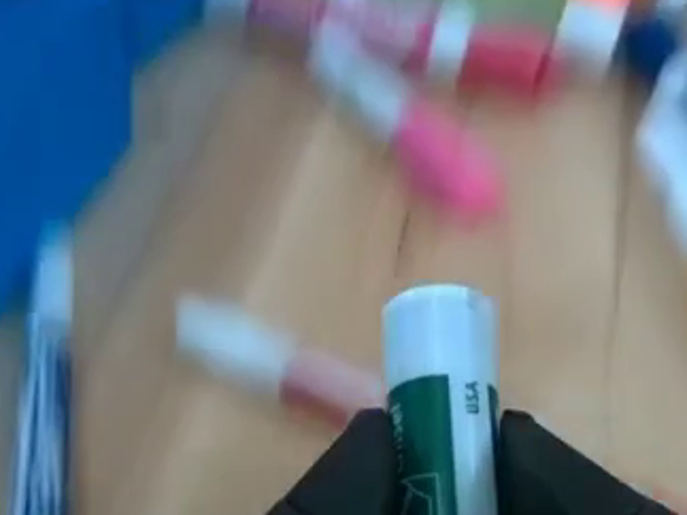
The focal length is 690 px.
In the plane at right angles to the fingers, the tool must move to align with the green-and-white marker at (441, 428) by 2 mm to the left and 10 mm up.
